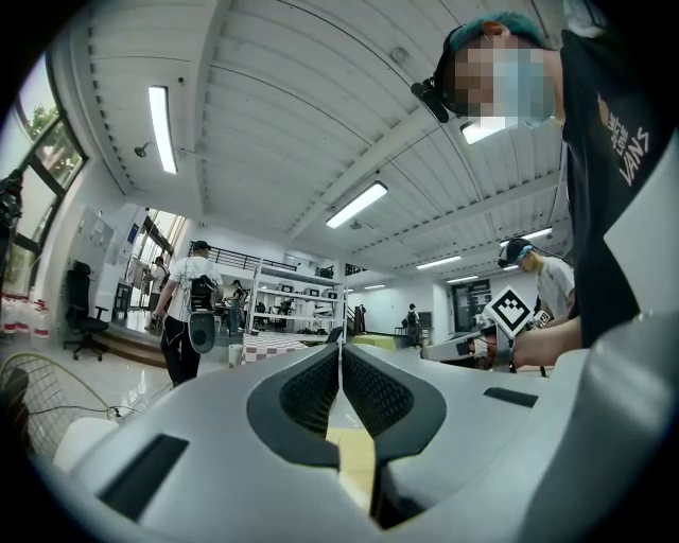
distance camera point [441, 349]
(Unit: cm) -> 23 centimeters.
Find the distance between point [317, 177] and the camera. (Unit: cm) -> 217 centimeters.
farther from camera: point [313, 223] or point [436, 217]? -> Point [313, 223].
Which of these is closer to the viewer: point [427, 281] or point [366, 303]? -> Point [427, 281].
How far is point [390, 254] from where the picture was taken in cm? -> 464 centimeters.
